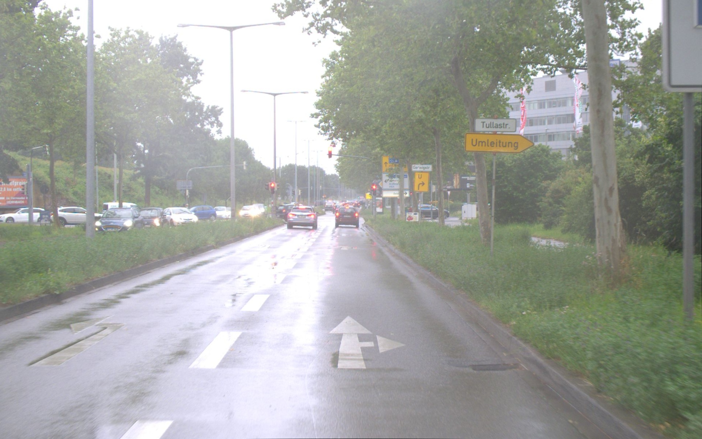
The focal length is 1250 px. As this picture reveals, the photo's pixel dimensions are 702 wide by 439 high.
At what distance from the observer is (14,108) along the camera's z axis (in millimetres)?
49934

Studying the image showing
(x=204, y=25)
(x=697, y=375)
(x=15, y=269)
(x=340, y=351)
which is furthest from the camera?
(x=204, y=25)

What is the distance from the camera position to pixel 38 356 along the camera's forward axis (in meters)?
12.3

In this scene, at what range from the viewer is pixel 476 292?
742 inches

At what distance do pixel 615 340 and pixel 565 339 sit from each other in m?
2.17

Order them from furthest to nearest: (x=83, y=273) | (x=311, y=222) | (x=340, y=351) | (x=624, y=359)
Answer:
(x=311, y=222)
(x=83, y=273)
(x=340, y=351)
(x=624, y=359)

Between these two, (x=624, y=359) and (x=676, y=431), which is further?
(x=624, y=359)

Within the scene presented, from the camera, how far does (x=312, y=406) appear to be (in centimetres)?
921

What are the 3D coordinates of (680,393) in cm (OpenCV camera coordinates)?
(189, 101, 713)

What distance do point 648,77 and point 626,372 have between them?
8.78 ft

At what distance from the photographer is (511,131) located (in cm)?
2246

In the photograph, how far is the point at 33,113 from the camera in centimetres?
5245

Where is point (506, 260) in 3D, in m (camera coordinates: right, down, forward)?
(2.70, 0.77, 21.39)

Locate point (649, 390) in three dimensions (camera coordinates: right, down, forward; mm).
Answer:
(1861, 1079, 7735)

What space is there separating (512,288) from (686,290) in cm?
232

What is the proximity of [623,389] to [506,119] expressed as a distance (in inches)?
557

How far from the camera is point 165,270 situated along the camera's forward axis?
2754 centimetres

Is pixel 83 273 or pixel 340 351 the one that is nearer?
pixel 340 351

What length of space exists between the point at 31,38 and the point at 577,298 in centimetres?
3509

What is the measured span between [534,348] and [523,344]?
25.8 inches

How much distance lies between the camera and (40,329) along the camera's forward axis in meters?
14.5

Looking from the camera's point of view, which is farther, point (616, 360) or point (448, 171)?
point (448, 171)

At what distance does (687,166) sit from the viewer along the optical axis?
35.4 meters
